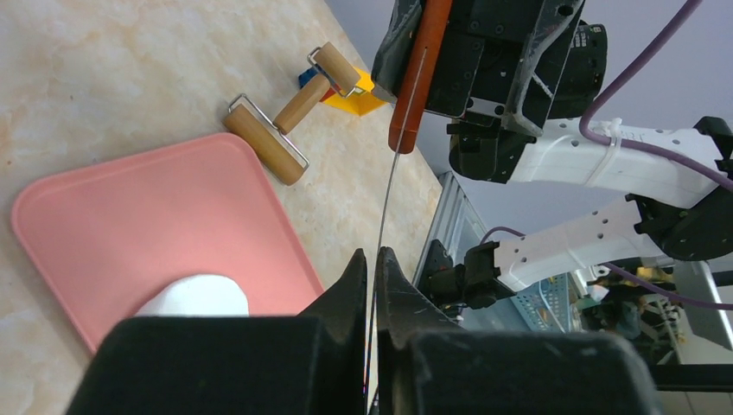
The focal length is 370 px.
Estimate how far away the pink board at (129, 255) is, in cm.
32.9
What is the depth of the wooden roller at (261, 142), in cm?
41.3
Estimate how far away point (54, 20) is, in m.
0.312
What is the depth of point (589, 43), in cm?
27.6
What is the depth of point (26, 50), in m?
0.291
